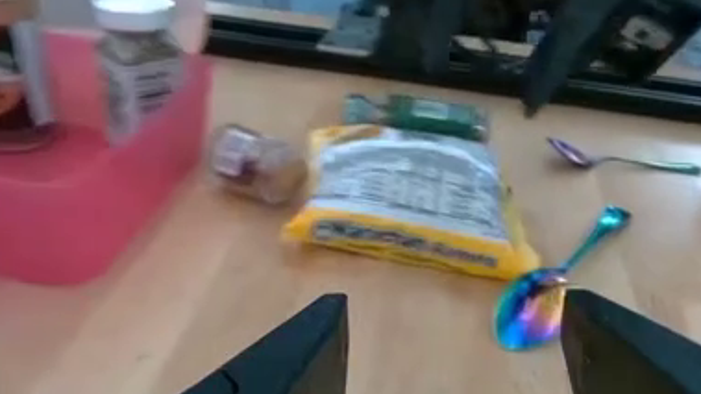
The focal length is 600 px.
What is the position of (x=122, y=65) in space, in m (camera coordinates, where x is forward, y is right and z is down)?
(0.377, -0.138, -0.080)

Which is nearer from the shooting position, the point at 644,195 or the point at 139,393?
the point at 139,393

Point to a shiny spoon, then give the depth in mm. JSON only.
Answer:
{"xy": [546, 291], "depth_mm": 311}

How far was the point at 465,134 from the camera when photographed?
0.416 meters

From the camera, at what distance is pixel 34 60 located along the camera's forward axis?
1.332ft

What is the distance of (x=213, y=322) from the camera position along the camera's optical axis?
30.2 cm

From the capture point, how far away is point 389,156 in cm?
36.1

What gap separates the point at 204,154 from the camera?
0.444 m

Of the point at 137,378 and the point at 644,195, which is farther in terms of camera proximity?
the point at 644,195

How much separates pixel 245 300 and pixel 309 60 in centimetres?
33.9

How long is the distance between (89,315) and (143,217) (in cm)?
7.8

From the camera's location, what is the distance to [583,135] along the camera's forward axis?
1.688ft

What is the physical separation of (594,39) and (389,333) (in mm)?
171

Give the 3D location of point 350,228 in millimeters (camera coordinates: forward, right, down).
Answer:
(338, 1, 18)

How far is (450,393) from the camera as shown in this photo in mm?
270

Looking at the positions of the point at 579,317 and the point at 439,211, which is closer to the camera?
the point at 579,317

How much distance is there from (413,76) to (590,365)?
1.693 ft

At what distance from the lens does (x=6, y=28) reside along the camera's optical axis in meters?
0.385
